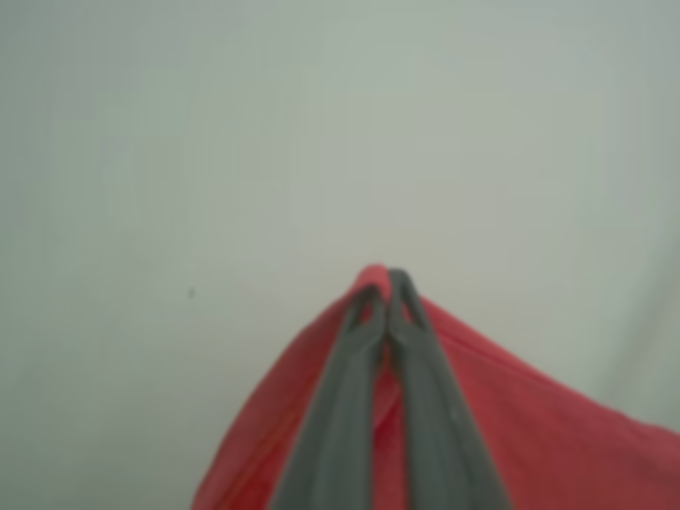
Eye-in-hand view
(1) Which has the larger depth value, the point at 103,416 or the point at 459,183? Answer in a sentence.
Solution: I think the point at 459,183.
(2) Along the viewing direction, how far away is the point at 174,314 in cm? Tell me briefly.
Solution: About 30.3cm.
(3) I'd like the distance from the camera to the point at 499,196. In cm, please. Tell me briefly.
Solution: Close to 42.2cm.
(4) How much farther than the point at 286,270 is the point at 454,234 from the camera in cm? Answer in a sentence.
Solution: It's 8.9cm farther away.
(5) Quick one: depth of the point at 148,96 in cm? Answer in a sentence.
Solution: It's 26.1cm away.
